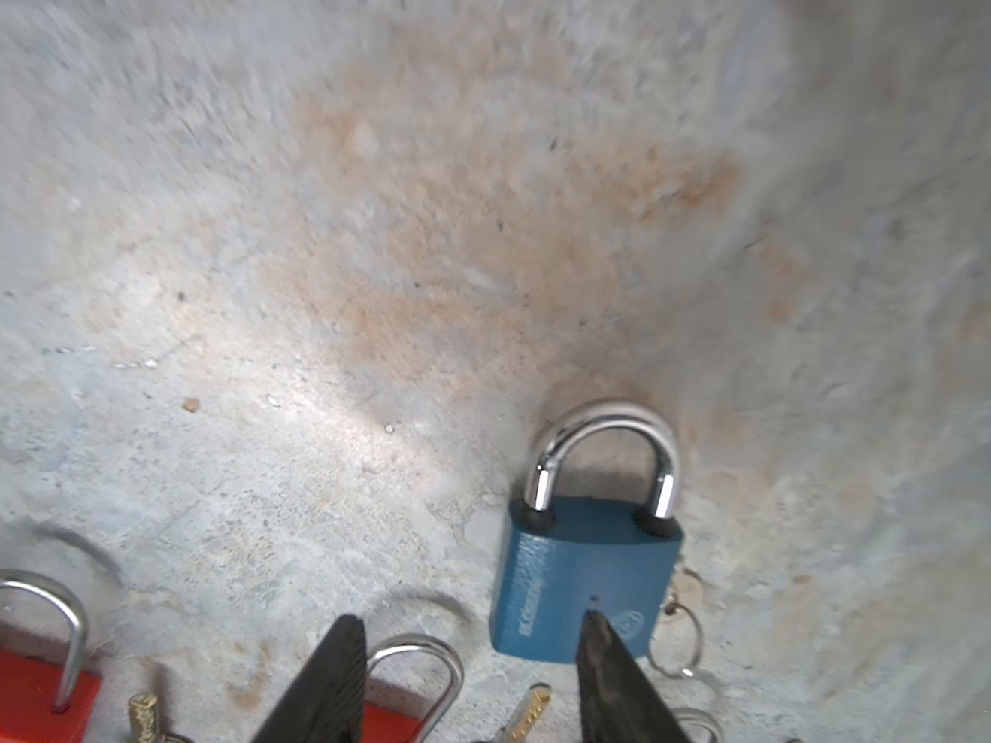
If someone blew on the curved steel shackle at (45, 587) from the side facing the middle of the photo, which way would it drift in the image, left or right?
Left.
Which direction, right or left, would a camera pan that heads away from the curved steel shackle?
Right.
